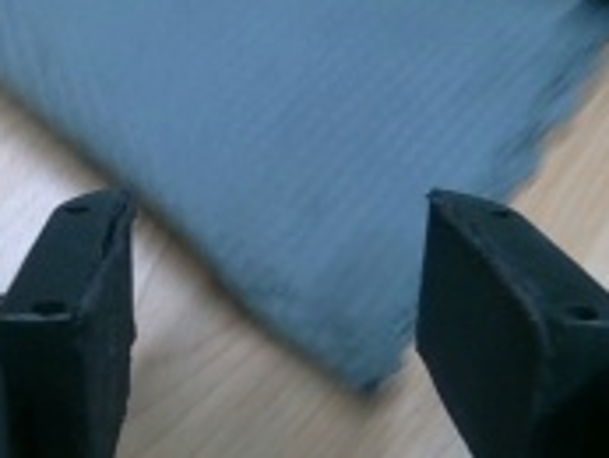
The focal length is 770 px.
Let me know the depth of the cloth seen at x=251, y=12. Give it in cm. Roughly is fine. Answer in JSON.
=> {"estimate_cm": 15}
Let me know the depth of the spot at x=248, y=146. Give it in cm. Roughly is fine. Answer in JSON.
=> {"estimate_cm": 14}
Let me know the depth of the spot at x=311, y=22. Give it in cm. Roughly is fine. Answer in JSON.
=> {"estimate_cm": 15}
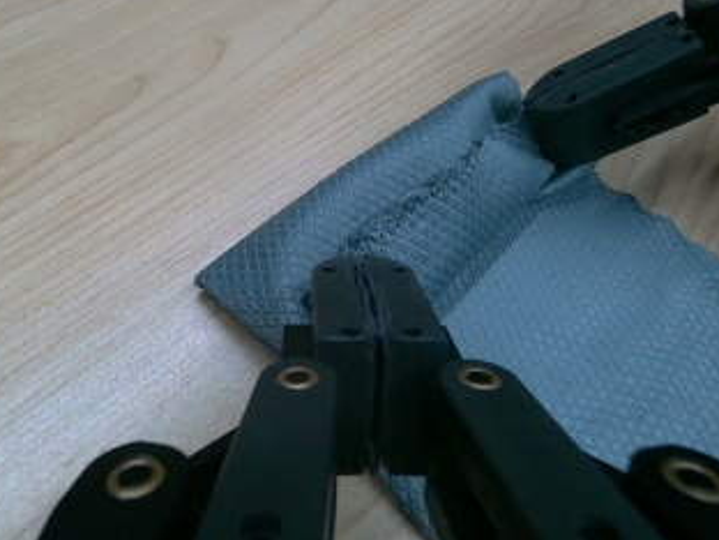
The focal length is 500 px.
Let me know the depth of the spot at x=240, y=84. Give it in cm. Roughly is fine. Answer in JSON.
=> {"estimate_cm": 17}
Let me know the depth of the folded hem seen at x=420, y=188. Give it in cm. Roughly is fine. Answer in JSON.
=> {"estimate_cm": 12}
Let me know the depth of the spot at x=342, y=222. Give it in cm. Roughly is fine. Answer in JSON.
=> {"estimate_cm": 11}
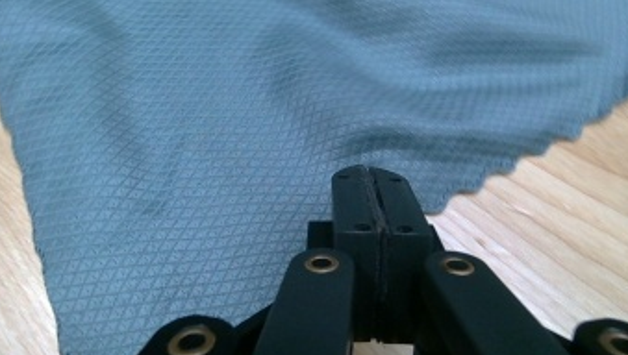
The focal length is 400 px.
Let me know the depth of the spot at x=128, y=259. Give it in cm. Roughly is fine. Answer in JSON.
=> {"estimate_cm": 9}
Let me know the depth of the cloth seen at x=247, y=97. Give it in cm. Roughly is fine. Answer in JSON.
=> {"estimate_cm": 13}
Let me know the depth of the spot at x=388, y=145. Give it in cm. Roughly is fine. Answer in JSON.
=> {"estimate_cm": 12}
